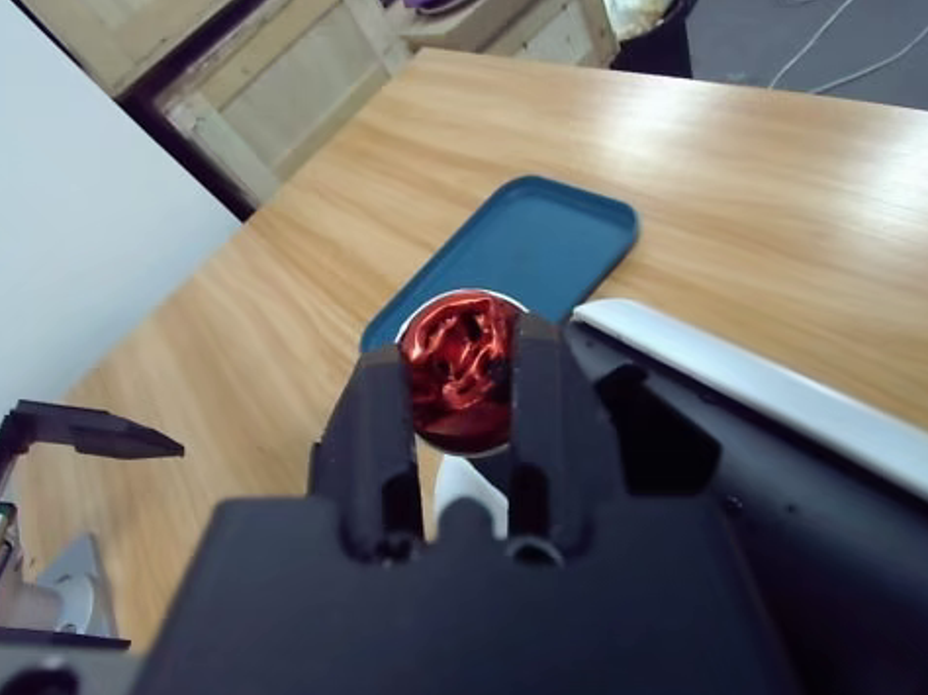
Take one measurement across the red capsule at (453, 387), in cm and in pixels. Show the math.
Physical size ≈ 3.3 cm
Edges: (445, 451), (466, 289)
Size in the image = √((466 − 445)² + (451 − 289)²) = 163 px
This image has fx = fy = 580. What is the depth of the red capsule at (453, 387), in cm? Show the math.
Distance = focal length × physical size / size in the image = 580 × 3.3 / 163 = 11.7 cm
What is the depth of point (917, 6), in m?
1.497
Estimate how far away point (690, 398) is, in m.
0.134
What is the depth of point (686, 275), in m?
0.424
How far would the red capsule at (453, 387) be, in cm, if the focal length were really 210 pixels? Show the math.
Distance = focal length × physical size / size in the image = 210 × 3.3 / 163 = 4.3 cm
